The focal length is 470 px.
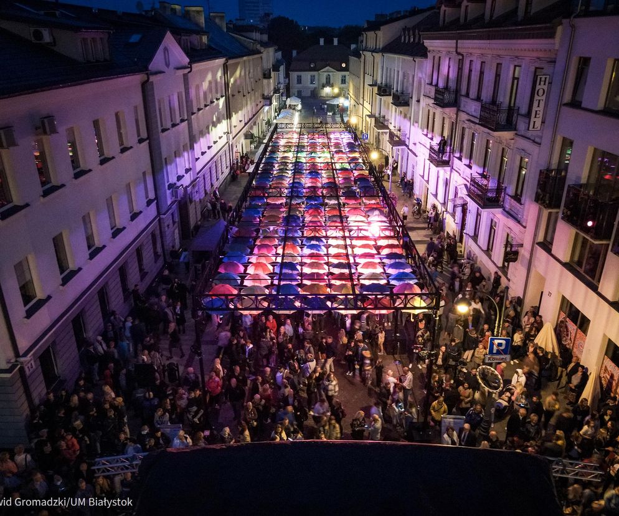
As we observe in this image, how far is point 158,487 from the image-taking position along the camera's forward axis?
4461mm

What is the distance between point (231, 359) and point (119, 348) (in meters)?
3.75

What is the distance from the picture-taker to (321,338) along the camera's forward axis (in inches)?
640

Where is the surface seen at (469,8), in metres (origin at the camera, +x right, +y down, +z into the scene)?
(8.43, -13.16, 24.98)

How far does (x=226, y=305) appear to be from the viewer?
14.9 m

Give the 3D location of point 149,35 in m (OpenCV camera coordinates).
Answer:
(-7.71, -10.72, 22.86)

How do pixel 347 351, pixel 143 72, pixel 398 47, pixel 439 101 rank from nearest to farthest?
pixel 347 351
pixel 143 72
pixel 439 101
pixel 398 47

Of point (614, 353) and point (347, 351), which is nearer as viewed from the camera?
point (614, 353)

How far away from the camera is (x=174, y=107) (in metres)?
25.8

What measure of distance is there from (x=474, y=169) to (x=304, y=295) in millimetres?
13471

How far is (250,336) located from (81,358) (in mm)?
5665

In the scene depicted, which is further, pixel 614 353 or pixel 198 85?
pixel 198 85

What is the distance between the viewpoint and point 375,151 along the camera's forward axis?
143ft

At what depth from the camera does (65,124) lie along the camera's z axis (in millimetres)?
14859

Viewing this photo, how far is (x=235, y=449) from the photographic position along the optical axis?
16.1 feet

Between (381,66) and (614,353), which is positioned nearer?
(614,353)

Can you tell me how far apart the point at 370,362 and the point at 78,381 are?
8930 millimetres

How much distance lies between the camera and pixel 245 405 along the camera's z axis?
12.7 m

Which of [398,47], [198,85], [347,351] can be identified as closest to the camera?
[347,351]

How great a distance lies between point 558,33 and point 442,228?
1419 centimetres

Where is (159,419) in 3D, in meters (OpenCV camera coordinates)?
(-3.87, 4.14, 12.18)

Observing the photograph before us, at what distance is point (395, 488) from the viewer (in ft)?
14.1

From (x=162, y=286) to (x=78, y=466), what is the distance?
11.6 m
